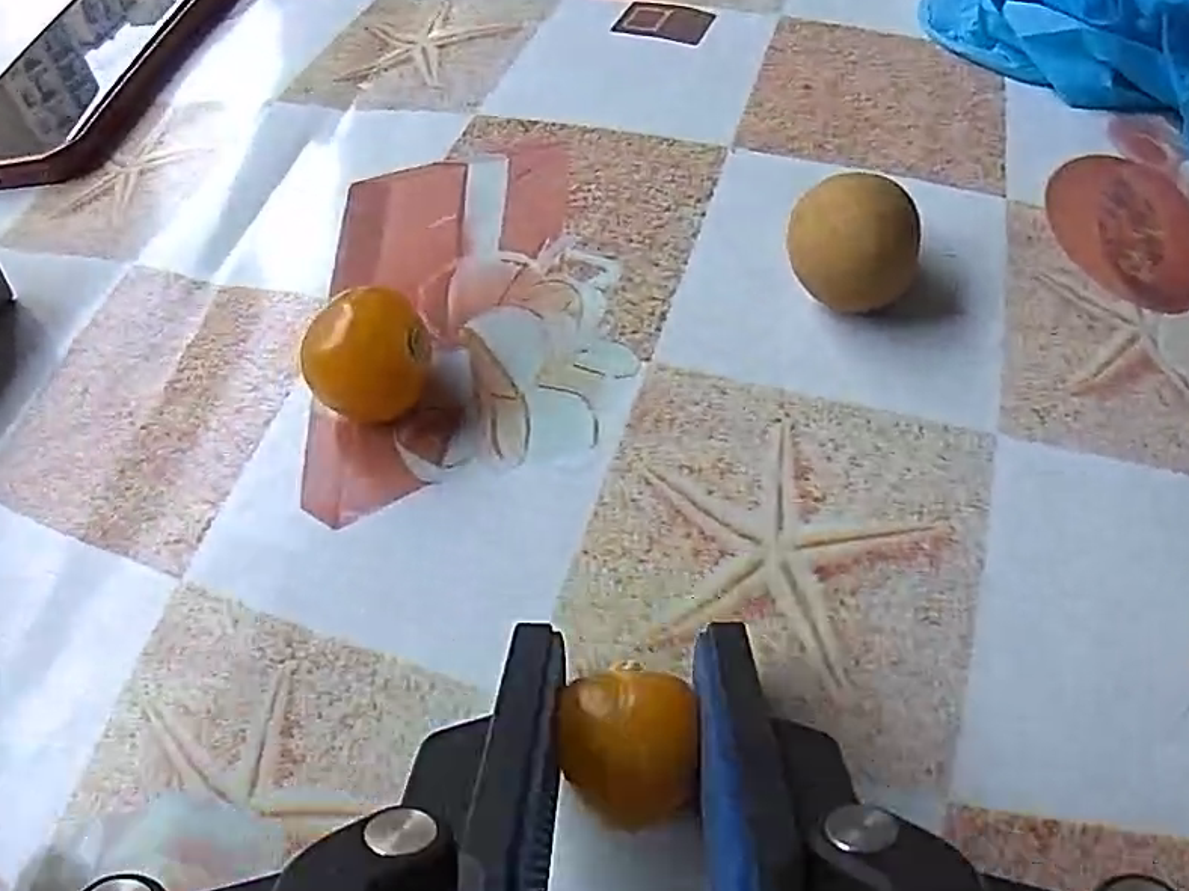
If this photo were flipped top-to-bottom, would the crumpled blue glove appear to the left or right of the tan round fruit at pixel <854, 241>? Answer: right
For a viewer looking at a mirror reflection of this photo, which item sits on the right-hand side, the crumpled blue glove or the small yellow-orange tomato at pixel <628, 744>? Answer: the small yellow-orange tomato
Would the left-right distance between the phone and the tan round fruit at pixel <854, 241> start shrinking if the phone rolled toward the right of the picture? Answer: yes
Someone told to hand over the left one of the phone and the small yellow-orange tomato at pixel <628, 744>, as seen in this photo, gives the phone. Was that wrong? Answer: no
